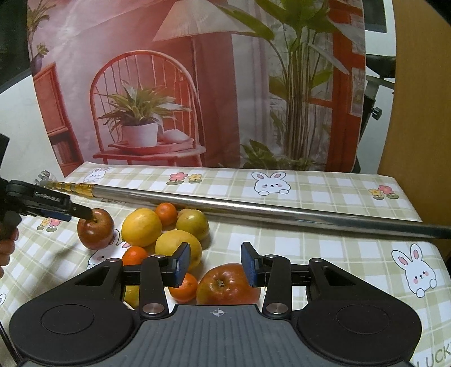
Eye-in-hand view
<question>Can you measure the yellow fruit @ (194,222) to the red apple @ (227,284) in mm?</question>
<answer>117</answer>
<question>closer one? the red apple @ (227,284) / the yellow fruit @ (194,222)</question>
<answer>red apple</answer>
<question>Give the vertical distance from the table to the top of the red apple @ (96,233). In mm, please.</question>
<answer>61</answer>
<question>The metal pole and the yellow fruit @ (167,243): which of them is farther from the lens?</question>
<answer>metal pole</answer>
